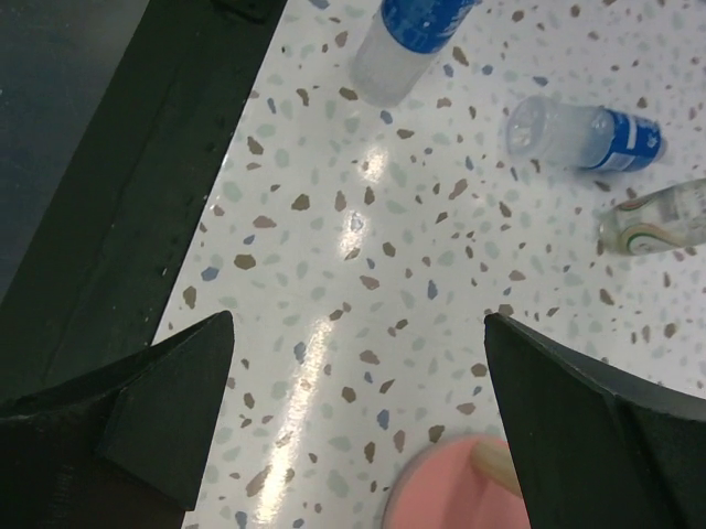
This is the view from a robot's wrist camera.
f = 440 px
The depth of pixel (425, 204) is 45 centimeters.
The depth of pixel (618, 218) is 48 centimeters.
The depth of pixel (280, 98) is 42 centimeters.
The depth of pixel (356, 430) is 40 centimeters.
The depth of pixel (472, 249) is 46 centimeters.
